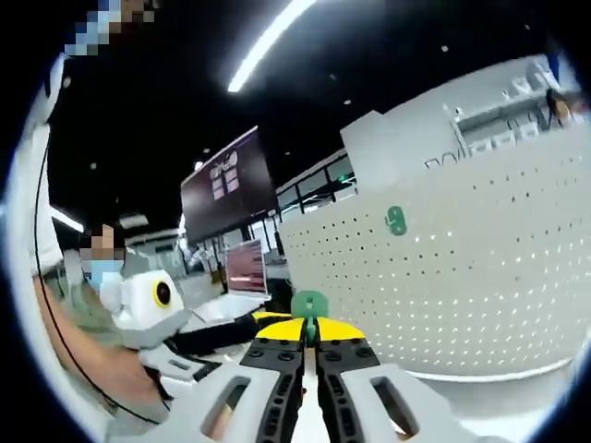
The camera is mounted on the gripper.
Between the surface at x=418, y=190 and the surface at x=439, y=116, the object deeper in the scene is the surface at x=439, y=116.
Measured from the camera, the surface at x=277, y=101 is 7.1ft away.
The real-world distance between the surface at x=277, y=101 and the surface at x=418, y=190 is approximately 8.3ft.
